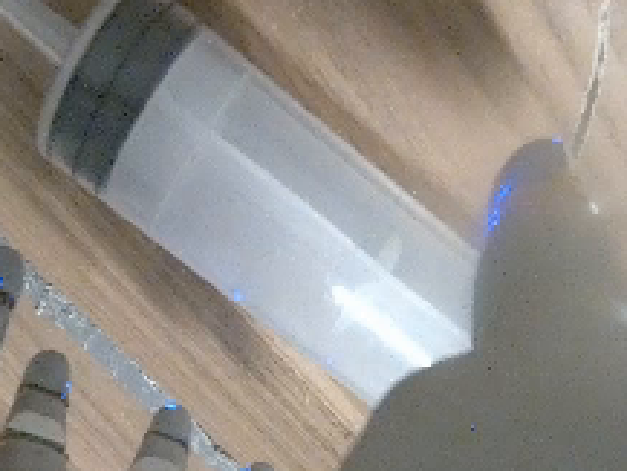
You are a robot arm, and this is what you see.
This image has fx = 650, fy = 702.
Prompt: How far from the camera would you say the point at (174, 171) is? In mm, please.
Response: 150 mm

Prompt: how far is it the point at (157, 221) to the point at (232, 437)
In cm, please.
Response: 14.8 cm

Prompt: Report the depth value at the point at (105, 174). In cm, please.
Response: 15.3 cm

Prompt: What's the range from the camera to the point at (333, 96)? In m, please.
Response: 0.183 m

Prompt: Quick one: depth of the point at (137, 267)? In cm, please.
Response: 23.6 cm

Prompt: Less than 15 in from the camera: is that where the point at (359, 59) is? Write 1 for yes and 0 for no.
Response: 1

